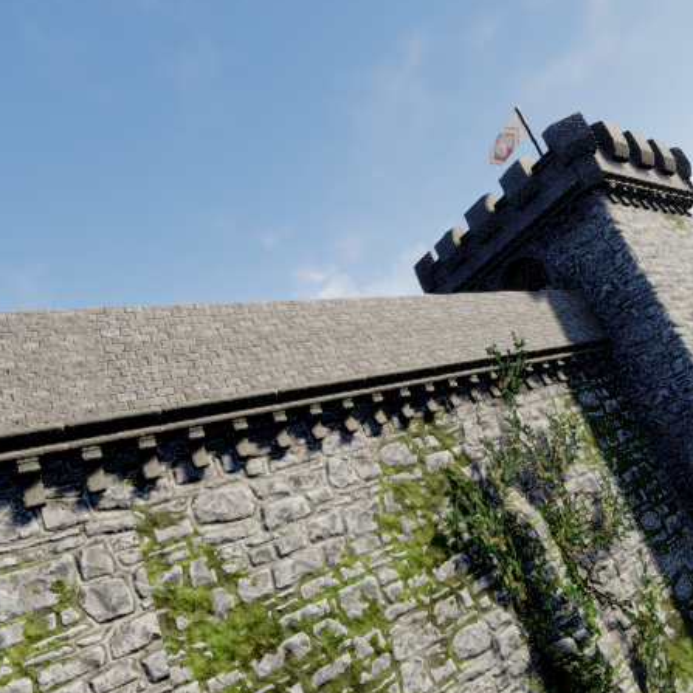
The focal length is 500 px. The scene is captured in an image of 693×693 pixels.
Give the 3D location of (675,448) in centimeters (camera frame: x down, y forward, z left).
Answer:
(415, 1905, -1327)

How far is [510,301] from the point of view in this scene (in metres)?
18.7

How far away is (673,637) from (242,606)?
14679 millimetres

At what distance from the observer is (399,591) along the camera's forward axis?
1150cm

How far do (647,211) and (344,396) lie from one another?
19.0 metres

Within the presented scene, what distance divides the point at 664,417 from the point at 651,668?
378 inches

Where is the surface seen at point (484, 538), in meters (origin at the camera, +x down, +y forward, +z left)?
(5.27, 12.96, -3.78)

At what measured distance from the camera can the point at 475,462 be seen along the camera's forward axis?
14.6 meters

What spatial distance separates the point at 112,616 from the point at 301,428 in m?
5.52

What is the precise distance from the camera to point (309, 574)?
1072cm

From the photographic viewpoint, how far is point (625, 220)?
2132 cm

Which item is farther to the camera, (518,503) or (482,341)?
(482,341)

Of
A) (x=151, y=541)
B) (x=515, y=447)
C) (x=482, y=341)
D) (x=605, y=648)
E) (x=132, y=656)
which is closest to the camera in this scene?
(x=132, y=656)

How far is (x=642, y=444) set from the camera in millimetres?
19495

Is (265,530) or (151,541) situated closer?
(151,541)

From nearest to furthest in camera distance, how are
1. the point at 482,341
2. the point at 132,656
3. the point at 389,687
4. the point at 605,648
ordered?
1. the point at 132,656
2. the point at 389,687
3. the point at 605,648
4. the point at 482,341

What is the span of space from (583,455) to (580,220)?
10.5 m

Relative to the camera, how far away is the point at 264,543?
1060 centimetres

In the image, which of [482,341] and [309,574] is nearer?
[309,574]

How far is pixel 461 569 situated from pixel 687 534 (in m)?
11.8

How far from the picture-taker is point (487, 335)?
17.0 metres

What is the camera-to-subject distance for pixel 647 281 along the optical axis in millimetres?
19812

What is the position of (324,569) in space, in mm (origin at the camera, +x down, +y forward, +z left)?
(5097, 10925, 482)
